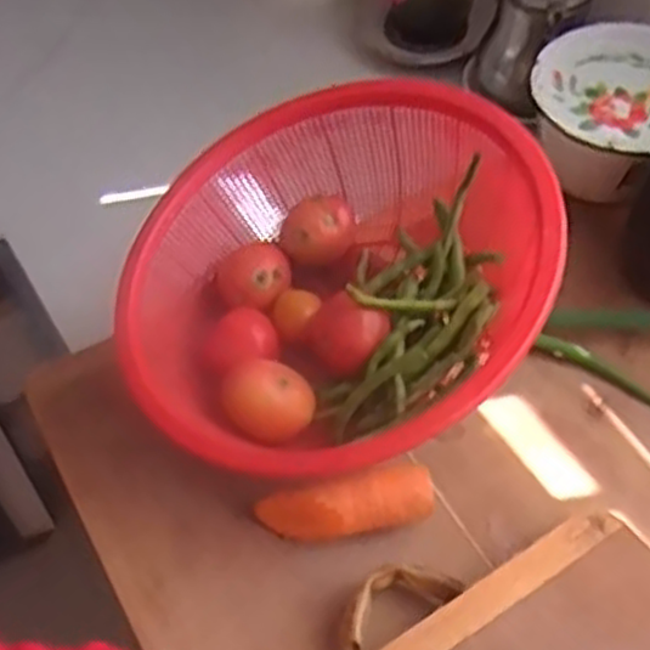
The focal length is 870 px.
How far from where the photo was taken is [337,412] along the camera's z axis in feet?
1.95

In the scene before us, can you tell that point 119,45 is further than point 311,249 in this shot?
Yes

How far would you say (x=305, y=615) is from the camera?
58.0 centimetres

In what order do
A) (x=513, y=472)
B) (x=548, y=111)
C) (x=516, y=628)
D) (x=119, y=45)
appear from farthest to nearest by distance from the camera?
(x=119, y=45), (x=548, y=111), (x=513, y=472), (x=516, y=628)

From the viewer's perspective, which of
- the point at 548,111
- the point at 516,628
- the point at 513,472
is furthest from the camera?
the point at 548,111

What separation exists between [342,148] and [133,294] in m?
0.19

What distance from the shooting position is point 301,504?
0.59 meters

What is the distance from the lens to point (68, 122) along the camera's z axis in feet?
3.61

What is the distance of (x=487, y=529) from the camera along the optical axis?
0.64 meters

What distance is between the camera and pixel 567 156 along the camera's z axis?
0.80 meters

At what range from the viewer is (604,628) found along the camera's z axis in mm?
566

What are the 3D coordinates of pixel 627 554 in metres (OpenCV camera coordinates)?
(0.195, 0.151, 0.586)

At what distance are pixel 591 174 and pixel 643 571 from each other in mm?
349

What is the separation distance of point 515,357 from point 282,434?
173 millimetres

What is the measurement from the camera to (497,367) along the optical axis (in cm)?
49.1

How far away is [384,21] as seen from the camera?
3.293ft

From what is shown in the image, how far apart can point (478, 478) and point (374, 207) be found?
8.94 inches

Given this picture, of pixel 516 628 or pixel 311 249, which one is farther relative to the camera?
pixel 311 249

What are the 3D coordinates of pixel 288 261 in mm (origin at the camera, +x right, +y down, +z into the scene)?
(-29, -47, 671)

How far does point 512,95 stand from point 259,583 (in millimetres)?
564

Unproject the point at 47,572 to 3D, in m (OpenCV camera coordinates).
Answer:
(-0.450, 0.403, 1.344)

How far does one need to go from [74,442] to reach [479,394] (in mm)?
309
